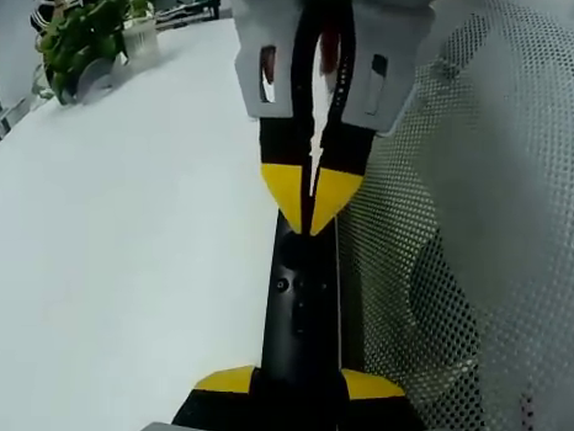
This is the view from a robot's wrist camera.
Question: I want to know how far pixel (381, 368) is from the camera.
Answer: 0.121 m

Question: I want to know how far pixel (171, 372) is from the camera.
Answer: 0.115 m

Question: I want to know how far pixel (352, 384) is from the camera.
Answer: 0.080 m

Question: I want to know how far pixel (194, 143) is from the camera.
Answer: 0.252 m

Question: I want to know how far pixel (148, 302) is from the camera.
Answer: 0.143 m

